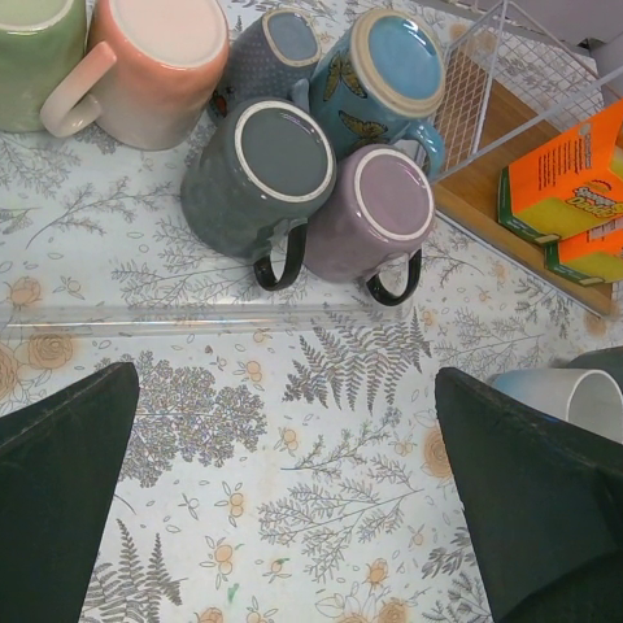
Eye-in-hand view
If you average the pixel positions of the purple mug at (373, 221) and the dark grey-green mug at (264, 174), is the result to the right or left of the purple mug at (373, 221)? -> left
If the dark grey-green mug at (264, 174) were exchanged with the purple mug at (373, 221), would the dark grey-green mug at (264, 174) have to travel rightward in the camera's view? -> yes
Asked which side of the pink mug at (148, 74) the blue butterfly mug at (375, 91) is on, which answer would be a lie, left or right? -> left
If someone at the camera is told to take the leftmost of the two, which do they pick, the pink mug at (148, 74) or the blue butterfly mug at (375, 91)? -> the pink mug
